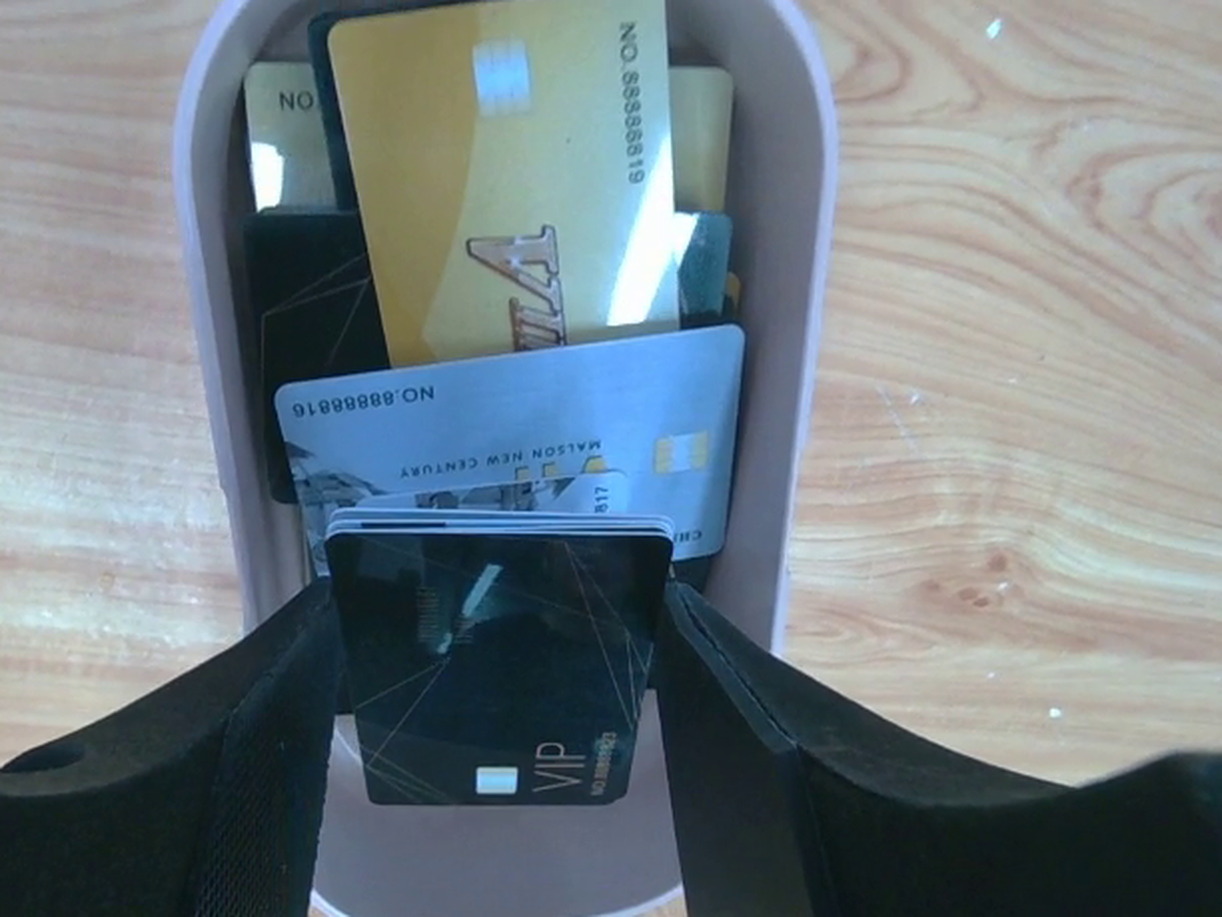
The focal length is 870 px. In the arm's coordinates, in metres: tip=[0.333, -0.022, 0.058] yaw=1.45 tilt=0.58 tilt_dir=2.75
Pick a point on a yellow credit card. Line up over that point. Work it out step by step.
Yellow credit card: pixel (502, 92)
Going straight down, the gripper lands at: (510, 589)
Offset right in the image ≈ 0.000 m
Offset up in the image ≈ 0.081 m
Image right, in the arm's axes = (cos(yaw), sin(yaw)) = (cos(1.45), sin(1.45)) = (0.121, 0.993)
Image up, in the arm's axes = (-sin(yaw), cos(yaw)) = (-0.993, 0.121)
Move = offset right × image right + offset up × image up = 0.000 × (0.121, 0.993) + 0.081 × (-0.993, 0.121) = (-0.080, 0.010) m
Goal = tip + move = (0.333, -0.022) + (-0.080, 0.010) = (0.253, -0.012) m
Length of the move = √((-0.080)² + 0.010²) = 0.081 m
Lined up before moving (within 0.02 m)? 0.081 ≥ 0.02, so no
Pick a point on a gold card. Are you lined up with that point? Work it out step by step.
Gold card: pixel (284, 118)
Going straight down, the gripper lands at: (510, 589)
Offset right in the image ≈ -0.035 m
Offset up in the image ≈ 0.076 m
Image right, in the arm's axes = (cos(yaw), sin(yaw)) = (cos(1.45), sin(1.45)) = (0.121, 0.993)
Image up, in the arm's axes = (-sin(yaw), cos(yaw)) = (-0.993, 0.121)
Move = offset right × image right + offset up × image up = -0.035 × (0.121, 0.993) + 0.076 × (-0.993, 0.121) = (-0.080, -0.026) m
Goal = tip + move = (0.333, -0.022) + (-0.080, -0.026) = (0.253, -0.048) m
Length of the move = √((-0.080)² + (-0.026)²) = 0.084 m
Lined up (within 0.02 m)? 0.084 ≥ 0.02, so no
